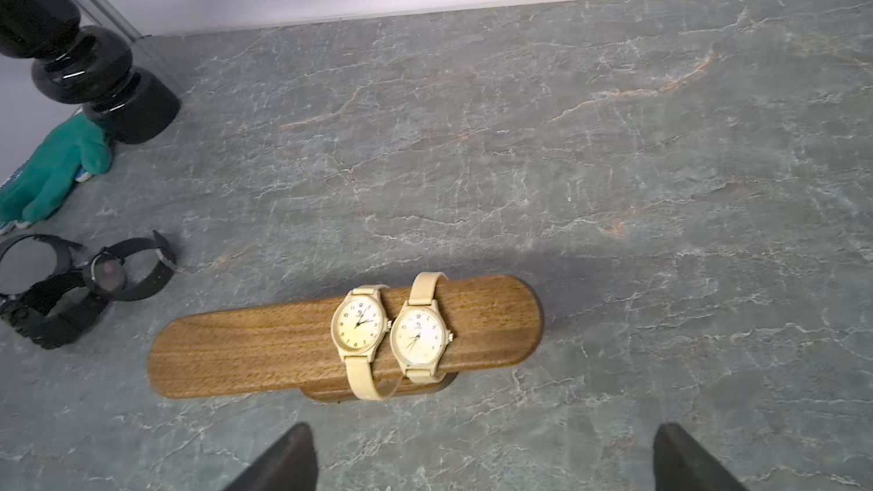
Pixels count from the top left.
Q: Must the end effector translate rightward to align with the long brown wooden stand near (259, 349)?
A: nope
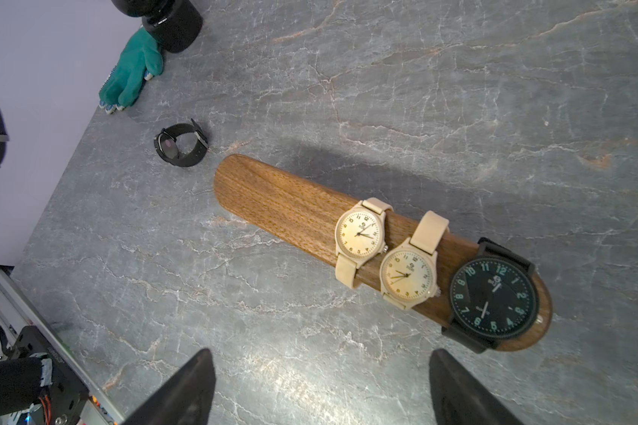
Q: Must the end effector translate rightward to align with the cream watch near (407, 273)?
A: yep
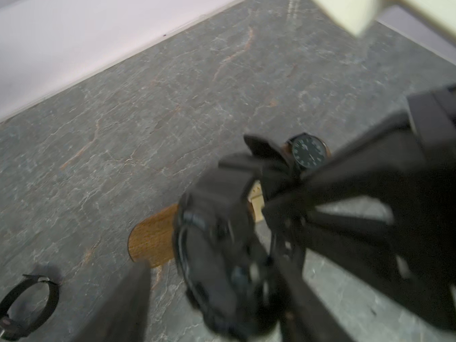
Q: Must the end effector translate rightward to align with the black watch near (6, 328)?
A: nope
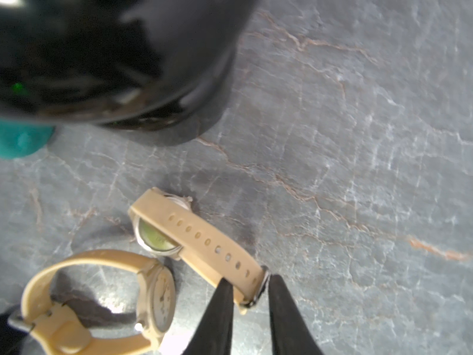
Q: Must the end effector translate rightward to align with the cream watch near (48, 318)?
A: nope
